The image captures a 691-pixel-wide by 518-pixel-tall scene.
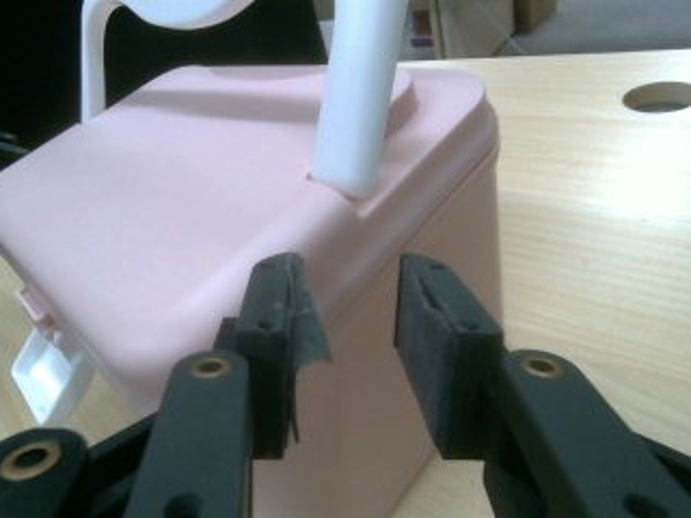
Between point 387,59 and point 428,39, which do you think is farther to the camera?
point 428,39

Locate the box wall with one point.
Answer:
(173, 216)

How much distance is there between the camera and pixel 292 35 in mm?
1402

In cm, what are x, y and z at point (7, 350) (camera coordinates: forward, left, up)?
(37.4, 28.9, -7.9)

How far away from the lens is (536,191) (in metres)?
0.344

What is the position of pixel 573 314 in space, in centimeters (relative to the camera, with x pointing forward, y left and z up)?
(26.3, -12.2, -3.0)

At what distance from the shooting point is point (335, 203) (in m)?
0.148

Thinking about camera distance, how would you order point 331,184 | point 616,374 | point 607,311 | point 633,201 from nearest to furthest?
point 331,184 < point 616,374 < point 607,311 < point 633,201

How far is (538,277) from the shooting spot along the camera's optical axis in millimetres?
287

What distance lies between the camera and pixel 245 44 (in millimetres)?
1286

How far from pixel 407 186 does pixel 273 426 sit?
0.356ft

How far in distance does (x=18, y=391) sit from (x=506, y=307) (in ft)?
1.152

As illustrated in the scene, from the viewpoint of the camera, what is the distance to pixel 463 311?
0.081 m

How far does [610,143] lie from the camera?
36.1 cm

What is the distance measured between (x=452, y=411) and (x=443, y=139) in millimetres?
119

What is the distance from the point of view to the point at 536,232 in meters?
0.315

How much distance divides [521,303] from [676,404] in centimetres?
8.4
